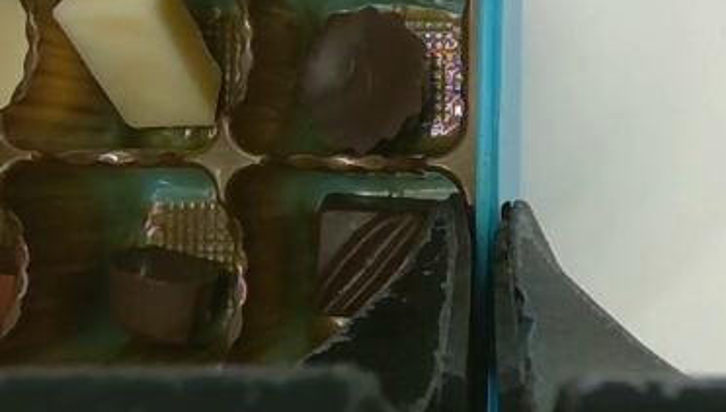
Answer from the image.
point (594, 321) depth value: 9.0cm
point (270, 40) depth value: 17.6cm
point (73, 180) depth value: 19.1cm
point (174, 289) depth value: 18.9cm
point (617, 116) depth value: 29.4cm
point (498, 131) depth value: 13.1cm
